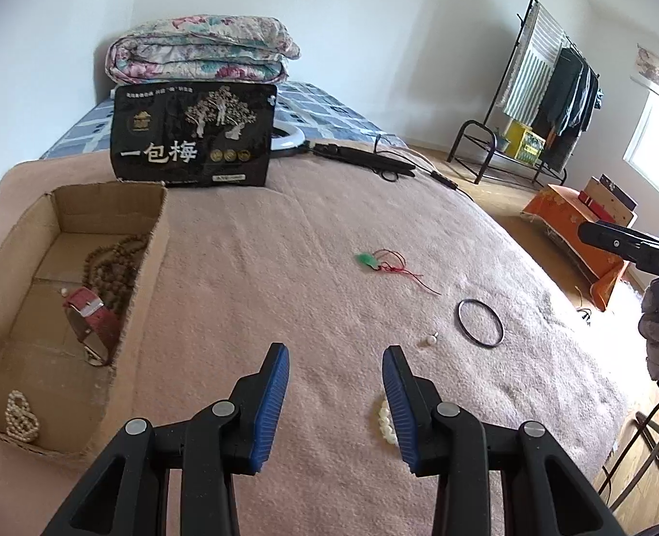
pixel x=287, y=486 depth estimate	0.158 meters.
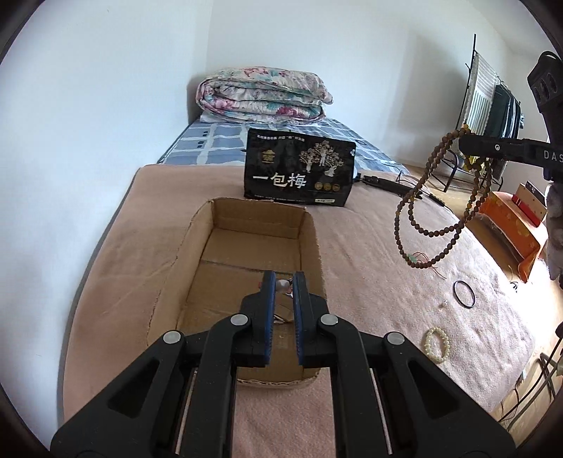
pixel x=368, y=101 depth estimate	1.560 meters.
